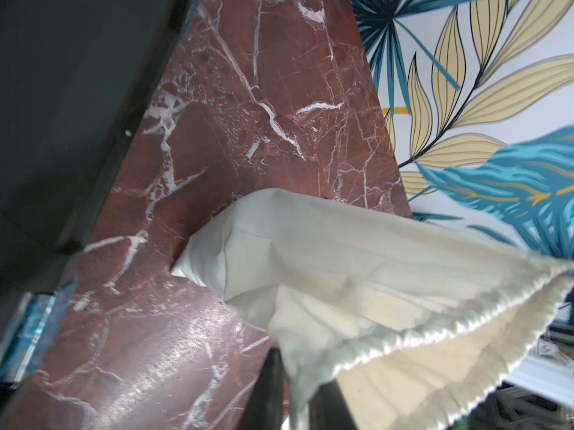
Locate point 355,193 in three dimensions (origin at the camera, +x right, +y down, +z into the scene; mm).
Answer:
(143, -41, 516)

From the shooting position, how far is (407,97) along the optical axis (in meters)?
0.580

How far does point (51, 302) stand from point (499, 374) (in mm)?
225

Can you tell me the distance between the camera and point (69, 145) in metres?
0.119

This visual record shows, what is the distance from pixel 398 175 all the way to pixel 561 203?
30.3cm

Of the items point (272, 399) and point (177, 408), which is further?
point (177, 408)

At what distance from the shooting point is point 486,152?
0.521 metres

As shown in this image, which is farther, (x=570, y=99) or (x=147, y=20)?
(x=570, y=99)

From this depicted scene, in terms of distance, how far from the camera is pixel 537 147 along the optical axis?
45.9cm

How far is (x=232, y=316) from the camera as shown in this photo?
35.0 cm

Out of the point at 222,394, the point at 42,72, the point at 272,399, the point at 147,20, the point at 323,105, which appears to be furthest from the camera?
the point at 323,105

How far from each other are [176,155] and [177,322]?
7.45 inches

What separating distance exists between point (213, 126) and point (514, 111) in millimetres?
542

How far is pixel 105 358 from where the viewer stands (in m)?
0.266

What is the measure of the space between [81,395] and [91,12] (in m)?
0.309

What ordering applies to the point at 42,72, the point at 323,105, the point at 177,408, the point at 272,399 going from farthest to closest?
1. the point at 323,105
2. the point at 177,408
3. the point at 42,72
4. the point at 272,399

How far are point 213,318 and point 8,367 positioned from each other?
8.54 inches

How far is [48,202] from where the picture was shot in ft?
0.376

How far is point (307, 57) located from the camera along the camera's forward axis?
44.2 cm

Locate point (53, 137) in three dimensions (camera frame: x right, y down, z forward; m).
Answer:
(-0.101, -0.032, 0.112)

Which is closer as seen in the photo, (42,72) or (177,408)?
(42,72)

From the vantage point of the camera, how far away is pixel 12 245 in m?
0.104

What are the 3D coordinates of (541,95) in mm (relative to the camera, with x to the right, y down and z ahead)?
(443, -195, 423)
